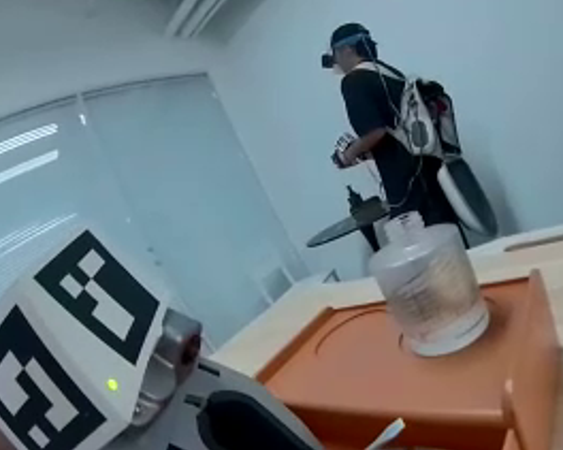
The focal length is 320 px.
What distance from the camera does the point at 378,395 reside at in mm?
185

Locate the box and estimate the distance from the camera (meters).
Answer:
[455, 352], 0.178 meters

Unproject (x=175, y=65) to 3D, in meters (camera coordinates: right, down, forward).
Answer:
(-0.898, -1.281, 2.705)

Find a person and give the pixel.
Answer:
(387, 139)

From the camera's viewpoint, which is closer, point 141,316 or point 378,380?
point 141,316

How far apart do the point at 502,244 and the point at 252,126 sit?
2.616 meters

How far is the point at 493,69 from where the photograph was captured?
4.973 ft

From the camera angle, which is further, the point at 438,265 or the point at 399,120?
the point at 399,120

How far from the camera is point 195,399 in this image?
0.547ft

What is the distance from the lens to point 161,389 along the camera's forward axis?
14.5cm

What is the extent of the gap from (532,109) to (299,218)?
192.0cm

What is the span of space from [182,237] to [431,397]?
241.7 centimetres

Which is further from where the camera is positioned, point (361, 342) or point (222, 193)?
point (222, 193)

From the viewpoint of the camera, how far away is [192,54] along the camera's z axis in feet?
9.210

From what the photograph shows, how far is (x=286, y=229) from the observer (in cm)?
294.0

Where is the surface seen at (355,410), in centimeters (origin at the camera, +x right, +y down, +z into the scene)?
(4.1, 11.9, 18.3)

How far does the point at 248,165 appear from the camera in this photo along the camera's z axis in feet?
9.500

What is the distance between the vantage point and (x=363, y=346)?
0.850 feet

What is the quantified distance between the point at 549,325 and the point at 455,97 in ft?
6.356
